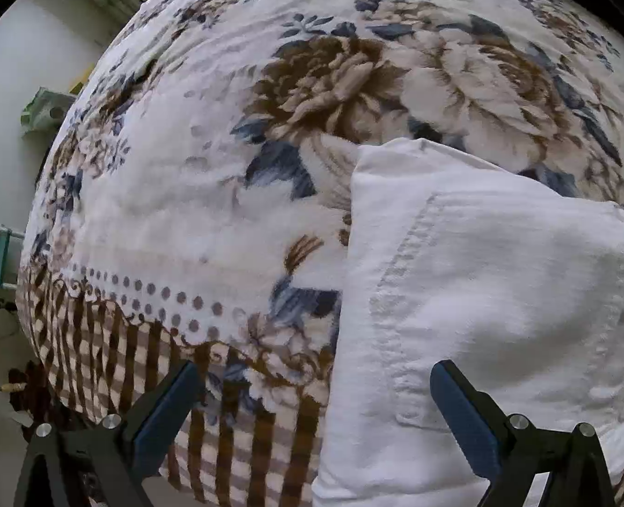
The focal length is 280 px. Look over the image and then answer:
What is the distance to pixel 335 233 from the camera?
0.19m

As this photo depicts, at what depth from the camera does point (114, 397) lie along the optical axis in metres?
0.21

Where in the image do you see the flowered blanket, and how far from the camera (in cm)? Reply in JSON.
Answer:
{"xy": [220, 187], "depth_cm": 22.5}

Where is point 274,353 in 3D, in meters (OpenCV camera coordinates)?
(-0.025, 0.066, 0.180)

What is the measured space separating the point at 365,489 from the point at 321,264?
14.4 cm

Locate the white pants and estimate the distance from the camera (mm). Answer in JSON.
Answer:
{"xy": [486, 316], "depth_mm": 117}

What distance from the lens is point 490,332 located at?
11.3 cm

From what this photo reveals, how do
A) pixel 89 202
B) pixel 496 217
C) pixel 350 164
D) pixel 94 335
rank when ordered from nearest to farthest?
pixel 496 217, pixel 350 164, pixel 94 335, pixel 89 202

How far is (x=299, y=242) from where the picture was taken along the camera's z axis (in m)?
0.19

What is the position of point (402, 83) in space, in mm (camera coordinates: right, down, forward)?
(76, -146, 201)

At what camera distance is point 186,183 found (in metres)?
0.24

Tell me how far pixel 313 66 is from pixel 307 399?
28.5cm

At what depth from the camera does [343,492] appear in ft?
0.39

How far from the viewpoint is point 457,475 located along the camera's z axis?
10.1 cm

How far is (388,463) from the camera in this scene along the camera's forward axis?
0.12 meters

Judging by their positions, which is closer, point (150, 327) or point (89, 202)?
point (150, 327)

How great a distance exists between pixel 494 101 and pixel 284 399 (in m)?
0.29

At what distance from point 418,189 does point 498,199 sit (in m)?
0.05

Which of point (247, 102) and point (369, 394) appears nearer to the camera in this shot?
point (369, 394)
